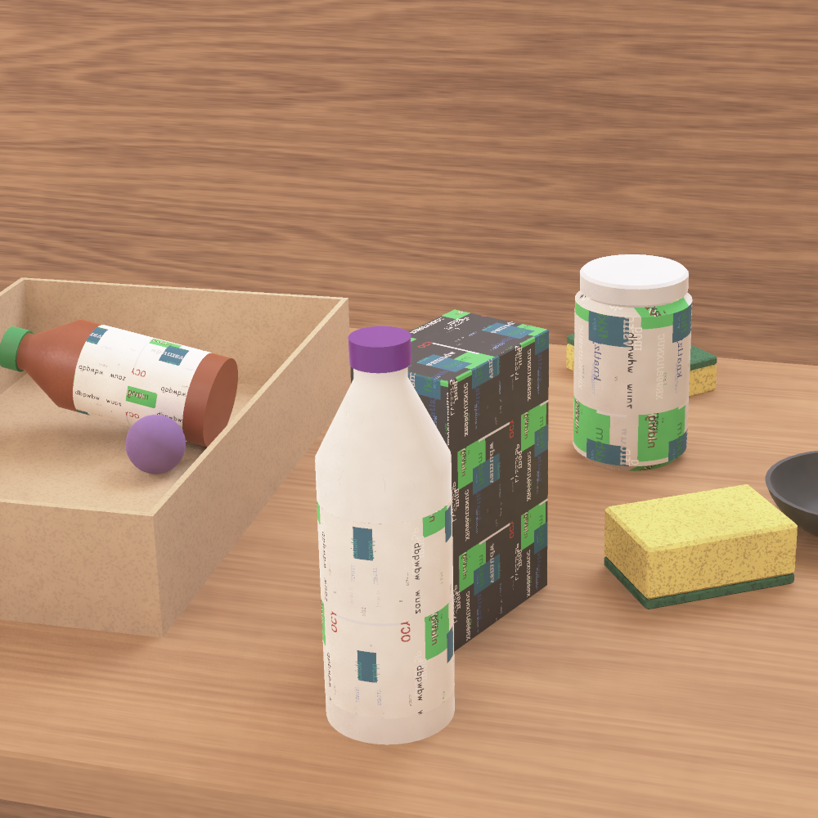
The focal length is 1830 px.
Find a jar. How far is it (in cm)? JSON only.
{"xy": [631, 361], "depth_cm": 118.9}
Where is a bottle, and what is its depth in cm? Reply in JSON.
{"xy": [126, 376], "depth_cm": 124.1}
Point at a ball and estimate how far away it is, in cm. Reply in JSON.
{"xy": [155, 444], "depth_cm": 120.5}
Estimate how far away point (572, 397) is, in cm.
135.0
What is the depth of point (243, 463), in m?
1.138
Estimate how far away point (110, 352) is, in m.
1.248
